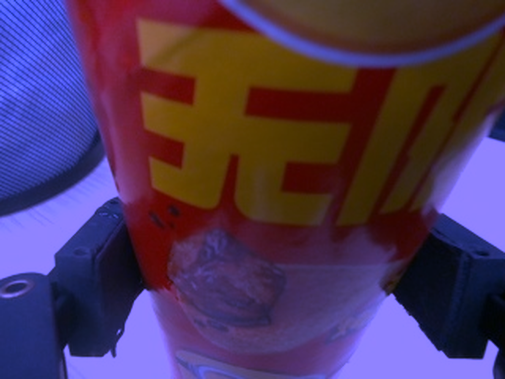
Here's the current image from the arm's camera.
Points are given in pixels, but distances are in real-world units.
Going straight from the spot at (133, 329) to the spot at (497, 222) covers 27.0cm.
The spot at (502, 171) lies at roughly 32.2cm from the camera.
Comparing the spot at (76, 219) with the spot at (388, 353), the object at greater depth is the spot at (76, 219).
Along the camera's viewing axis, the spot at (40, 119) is 23.3cm out.
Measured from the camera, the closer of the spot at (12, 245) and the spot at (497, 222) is the spot at (12, 245).
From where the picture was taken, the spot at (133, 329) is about 18.5cm away.
